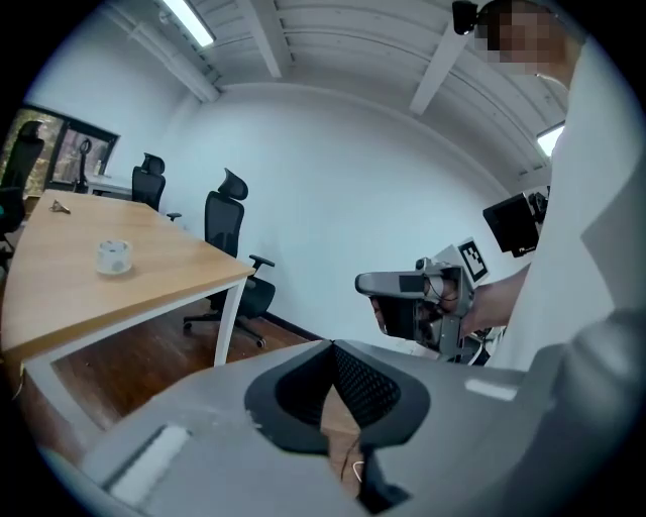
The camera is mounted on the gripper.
Input: Could you estimate how far the point at x=226, y=268 is from the camera? Answer in cm.
Output: 55 centimeters.
Input: distance camera the point at x=291, y=167
Answer in cm.
Output: 134 centimeters.
Input: For this image, determine the depth of the point at x=313, y=222. Answer in cm.
Output: 138 centimeters.
